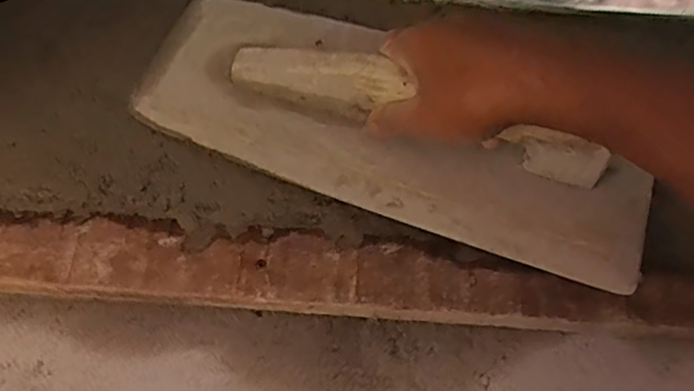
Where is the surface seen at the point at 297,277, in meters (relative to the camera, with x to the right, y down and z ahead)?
(-0.034, 0.058, 0.396)

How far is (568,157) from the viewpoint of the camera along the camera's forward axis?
1.207 ft

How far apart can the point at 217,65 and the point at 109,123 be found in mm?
90

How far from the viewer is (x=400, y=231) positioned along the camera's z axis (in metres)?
0.410

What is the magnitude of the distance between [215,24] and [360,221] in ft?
0.655

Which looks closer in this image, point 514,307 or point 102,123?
point 514,307

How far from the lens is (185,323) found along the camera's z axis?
42.0cm

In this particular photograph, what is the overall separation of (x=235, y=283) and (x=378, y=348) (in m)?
0.116

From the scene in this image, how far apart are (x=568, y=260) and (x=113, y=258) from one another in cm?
31.2

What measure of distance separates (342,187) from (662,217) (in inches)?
9.43

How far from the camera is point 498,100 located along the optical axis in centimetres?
32.3

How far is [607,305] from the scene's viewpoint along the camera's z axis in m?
0.390

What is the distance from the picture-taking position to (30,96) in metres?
0.439

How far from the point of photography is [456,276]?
0.400 metres

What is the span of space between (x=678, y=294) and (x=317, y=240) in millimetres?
268

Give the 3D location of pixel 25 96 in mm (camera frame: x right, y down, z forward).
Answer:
(-238, -73, 439)

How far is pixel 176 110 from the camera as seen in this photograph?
17.15 inches

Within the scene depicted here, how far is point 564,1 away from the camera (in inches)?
18.67

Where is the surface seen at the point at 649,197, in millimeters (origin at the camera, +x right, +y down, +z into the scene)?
(213, 1, 386)
